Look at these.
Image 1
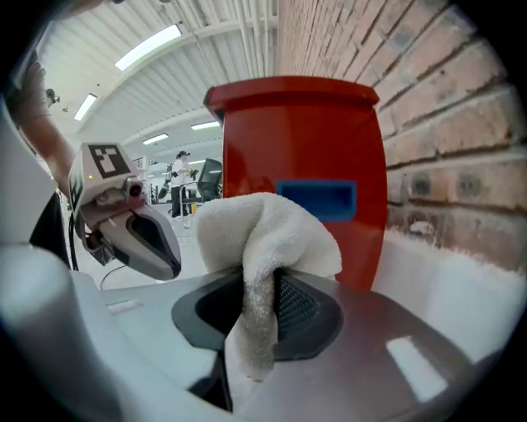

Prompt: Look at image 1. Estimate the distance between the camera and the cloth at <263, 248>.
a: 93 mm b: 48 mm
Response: a

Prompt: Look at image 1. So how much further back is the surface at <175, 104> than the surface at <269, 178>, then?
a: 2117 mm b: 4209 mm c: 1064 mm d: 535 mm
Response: a

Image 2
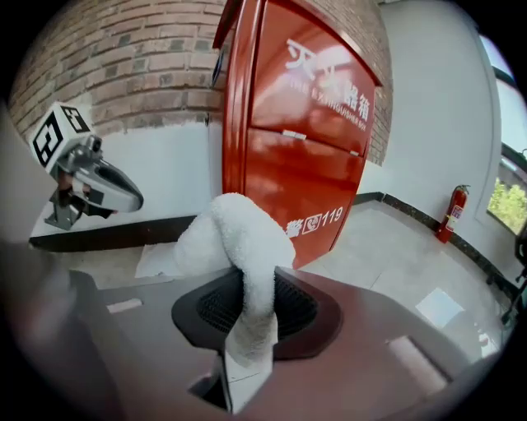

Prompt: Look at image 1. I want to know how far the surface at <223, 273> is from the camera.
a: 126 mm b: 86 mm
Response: b

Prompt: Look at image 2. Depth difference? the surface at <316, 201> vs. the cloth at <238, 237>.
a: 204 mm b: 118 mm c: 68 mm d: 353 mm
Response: b

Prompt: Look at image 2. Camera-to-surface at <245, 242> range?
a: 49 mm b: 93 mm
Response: b

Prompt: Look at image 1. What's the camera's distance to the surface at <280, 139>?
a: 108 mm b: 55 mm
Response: a

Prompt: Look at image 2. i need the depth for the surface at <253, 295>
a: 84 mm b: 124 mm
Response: a

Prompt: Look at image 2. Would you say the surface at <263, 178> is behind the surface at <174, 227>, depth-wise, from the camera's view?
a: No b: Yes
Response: a

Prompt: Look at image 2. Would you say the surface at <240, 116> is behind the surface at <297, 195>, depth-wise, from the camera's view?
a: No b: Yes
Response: a

